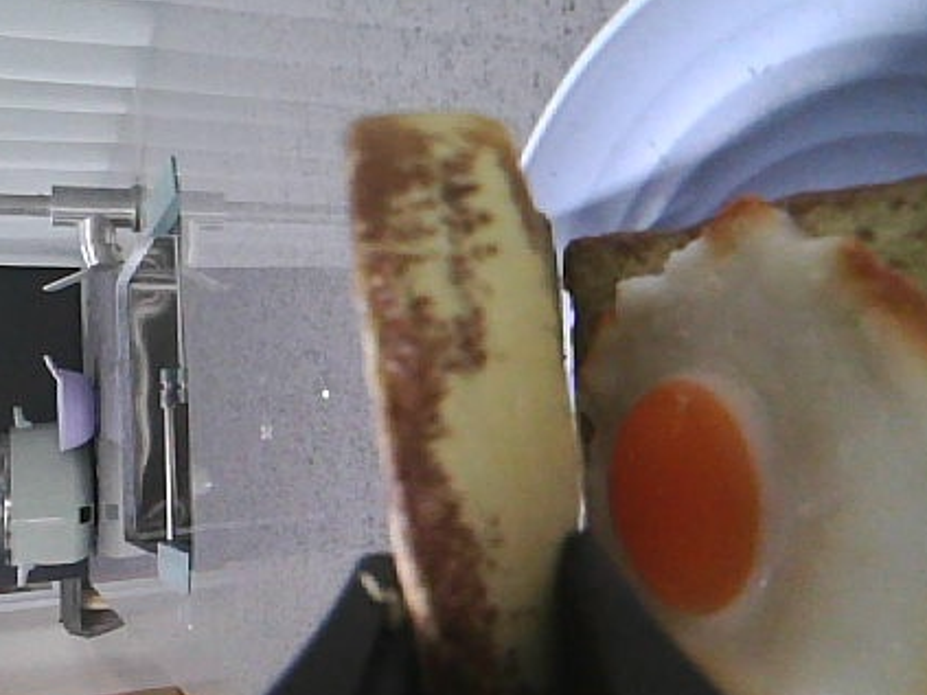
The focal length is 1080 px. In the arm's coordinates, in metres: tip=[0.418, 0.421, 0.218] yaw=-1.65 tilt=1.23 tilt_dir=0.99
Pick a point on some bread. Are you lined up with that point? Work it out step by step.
Bread: pixel (456, 259)
Where the gripper would land, going straight down: (896, 598)
Gap right in the image ≈ 0.022 m, after correcting for the viewing angle (in raw pixels, the point is left of the landing spot)
Gap up in the image ≈ 0.037 m
Image right, in the arm's axes = (cos(yaw), sin(yaw)) = (cos(-1.65), sin(-1.65)) = (-0.079, -0.997)
Image up, in the arm's axes = (-sin(yaw), cos(yaw)) = (0.997, -0.079)
Move = gap right × image right + gap up × image up = 0.022 × (-0.079, -0.997) + 0.037 × (0.997, -0.079) = (0.035, -0.025) m
Target = tip + move = (0.418, 0.421) + (0.035, -0.025) = (0.453, 0.396) m
Distance to move = √(0.035² + (-0.025)²) = 0.043 m
Lined up (within 0.02 m)? 0.043 ≥ 0.02, so no
